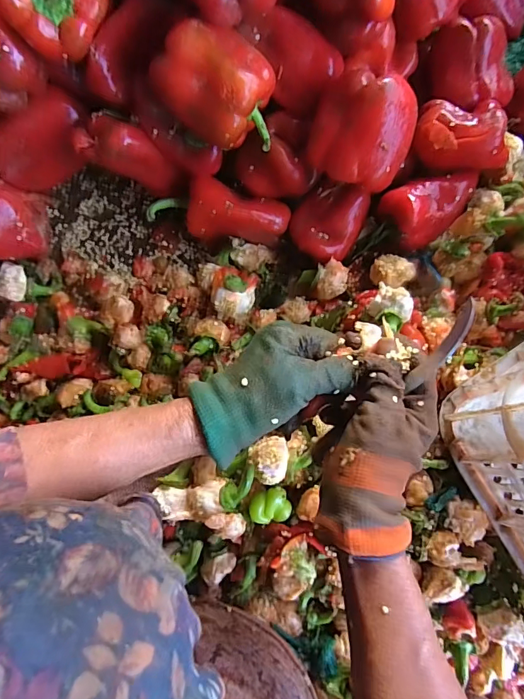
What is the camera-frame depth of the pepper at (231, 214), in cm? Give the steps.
Opposite edges: (188, 190), (288, 227)
True size across the line of sight: about 11.5 cm
Size in the image = sqrt((288 - 188)^2 + (227 - 190)^2) = 107 px
Focal length: about 420 px
Distance = focal length * true size / size in the image = 420 * 11.5 / 107 = 45.1 cm
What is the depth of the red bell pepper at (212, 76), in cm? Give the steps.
Opposite edges: (211, 24), (211, 145)
True size across the line of sight: about 10.2 cm
Size in the image = 145 - 24 = 121 px
Distance = focal length * true size / size in the image = 420 * 10.2 / 121 = 35.4 cm
